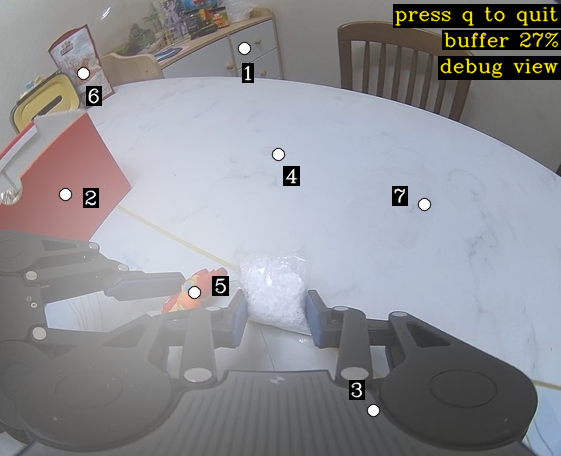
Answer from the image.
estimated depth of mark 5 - 155 millimetres
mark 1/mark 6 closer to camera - mark 6
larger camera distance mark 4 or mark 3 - mark 4
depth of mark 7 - 215 millimetres
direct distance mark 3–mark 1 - 998 millimetres
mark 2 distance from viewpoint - 198 millimetres
